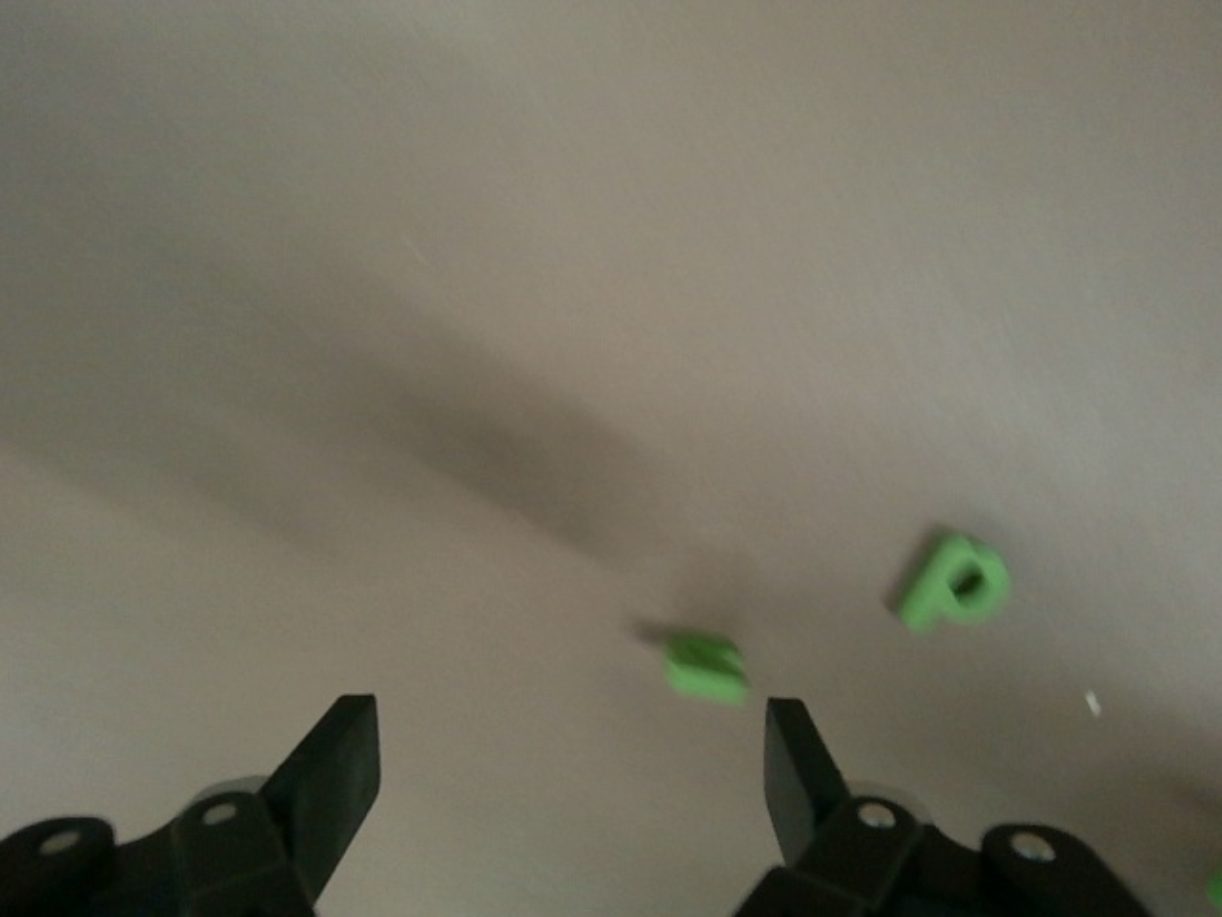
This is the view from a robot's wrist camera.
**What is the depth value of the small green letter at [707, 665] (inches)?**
About 9.0 inches

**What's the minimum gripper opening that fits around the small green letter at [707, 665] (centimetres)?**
About 2.4 centimetres

